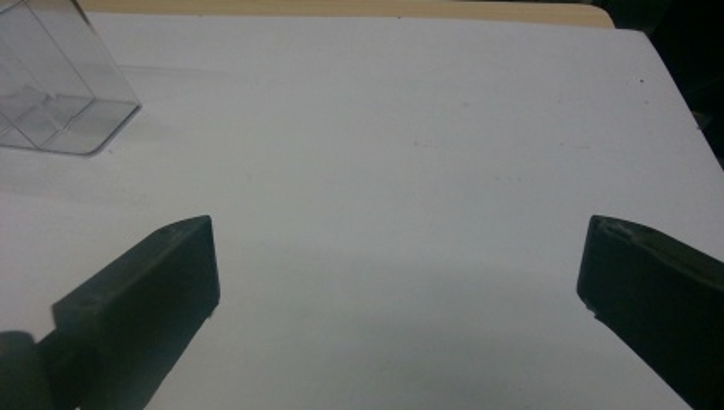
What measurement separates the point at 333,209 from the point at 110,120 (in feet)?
0.60

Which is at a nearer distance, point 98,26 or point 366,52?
point 366,52

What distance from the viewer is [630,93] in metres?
0.25

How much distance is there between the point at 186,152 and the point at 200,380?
0.476 ft

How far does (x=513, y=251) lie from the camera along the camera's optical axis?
0.18m

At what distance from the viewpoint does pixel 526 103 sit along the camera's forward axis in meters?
0.25

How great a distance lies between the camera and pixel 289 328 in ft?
0.53

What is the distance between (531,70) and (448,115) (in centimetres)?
8.2

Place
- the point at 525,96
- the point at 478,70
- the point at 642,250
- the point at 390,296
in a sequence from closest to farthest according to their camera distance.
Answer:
the point at 642,250, the point at 390,296, the point at 525,96, the point at 478,70

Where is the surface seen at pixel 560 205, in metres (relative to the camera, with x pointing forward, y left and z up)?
(0.193, -0.104, -0.001)

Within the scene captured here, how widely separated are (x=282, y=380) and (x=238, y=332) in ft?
0.10

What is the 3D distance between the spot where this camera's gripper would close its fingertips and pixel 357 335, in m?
0.07

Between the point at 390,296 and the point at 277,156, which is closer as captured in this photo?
the point at 390,296

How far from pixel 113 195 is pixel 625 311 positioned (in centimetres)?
24.9

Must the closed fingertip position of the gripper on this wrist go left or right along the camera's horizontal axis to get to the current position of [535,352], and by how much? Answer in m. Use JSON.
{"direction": "right", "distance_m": 0.061}

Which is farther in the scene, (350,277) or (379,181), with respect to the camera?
(379,181)

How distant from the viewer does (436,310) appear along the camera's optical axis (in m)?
0.16

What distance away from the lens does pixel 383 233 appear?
0.621 feet

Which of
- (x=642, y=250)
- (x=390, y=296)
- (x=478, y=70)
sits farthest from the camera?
(x=478, y=70)

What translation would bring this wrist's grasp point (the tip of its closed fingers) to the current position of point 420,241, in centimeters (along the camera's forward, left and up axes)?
(7.3, -2.1, -1.2)

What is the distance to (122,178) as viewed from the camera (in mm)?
228

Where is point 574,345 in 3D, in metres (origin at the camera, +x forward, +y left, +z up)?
(0.149, -0.086, -0.057)

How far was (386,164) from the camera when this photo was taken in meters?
0.22

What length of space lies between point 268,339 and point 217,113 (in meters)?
0.17

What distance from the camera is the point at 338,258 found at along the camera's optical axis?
0.597ft

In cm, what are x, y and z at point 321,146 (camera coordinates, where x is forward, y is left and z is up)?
(23.4, 2.5, 3.7)

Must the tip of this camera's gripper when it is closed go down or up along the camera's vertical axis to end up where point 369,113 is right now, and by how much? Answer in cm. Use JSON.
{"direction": "up", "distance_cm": 6.8}
